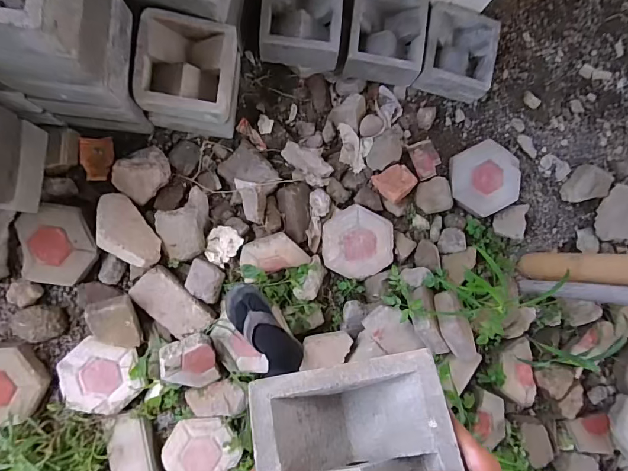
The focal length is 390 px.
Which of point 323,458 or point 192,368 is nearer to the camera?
point 323,458

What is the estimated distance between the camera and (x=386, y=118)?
1111mm

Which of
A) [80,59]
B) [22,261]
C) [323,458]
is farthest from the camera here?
[22,261]

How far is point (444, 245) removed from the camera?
3.653 feet

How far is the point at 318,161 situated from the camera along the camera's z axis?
1083 mm

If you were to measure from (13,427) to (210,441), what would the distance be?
472 millimetres

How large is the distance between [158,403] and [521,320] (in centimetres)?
107.4

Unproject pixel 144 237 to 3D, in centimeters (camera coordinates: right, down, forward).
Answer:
(-42.1, 0.7, 97.0)

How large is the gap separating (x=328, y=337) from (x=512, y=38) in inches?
40.59

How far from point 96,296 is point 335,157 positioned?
73.5 cm

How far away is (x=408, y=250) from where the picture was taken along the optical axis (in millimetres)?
1114

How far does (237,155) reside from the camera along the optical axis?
1.07 m

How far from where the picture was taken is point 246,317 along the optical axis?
968 mm

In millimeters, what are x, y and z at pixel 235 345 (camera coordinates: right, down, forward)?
(-211, 298, 1035)

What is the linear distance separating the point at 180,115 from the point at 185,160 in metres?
0.17

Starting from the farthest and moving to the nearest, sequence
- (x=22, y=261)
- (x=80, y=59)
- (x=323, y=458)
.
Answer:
(x=22, y=261) → (x=80, y=59) → (x=323, y=458)

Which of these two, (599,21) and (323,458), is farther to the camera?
(599,21)

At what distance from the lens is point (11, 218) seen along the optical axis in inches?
38.44

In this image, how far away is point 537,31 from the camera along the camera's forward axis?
117.7 cm

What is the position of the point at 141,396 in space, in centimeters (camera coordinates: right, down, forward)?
(-46.5, 43.6, 103.9)

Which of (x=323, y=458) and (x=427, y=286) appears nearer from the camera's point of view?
(x=323, y=458)

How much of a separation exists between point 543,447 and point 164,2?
1.56 meters

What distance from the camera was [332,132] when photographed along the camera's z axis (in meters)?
1.13
